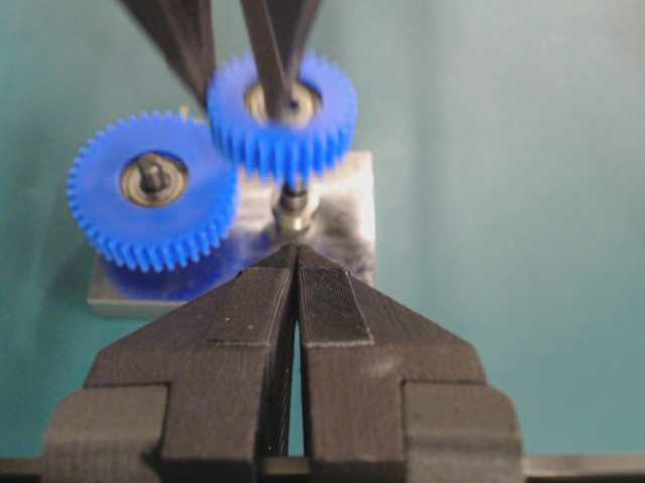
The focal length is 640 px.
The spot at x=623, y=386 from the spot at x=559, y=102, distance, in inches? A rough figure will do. about 6 in
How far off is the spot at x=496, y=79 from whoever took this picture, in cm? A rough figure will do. about 35 cm
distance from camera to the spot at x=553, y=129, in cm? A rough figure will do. about 33 cm
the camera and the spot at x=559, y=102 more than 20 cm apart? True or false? true
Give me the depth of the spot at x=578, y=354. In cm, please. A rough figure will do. about 27 cm
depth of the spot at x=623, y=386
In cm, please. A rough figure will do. about 27 cm
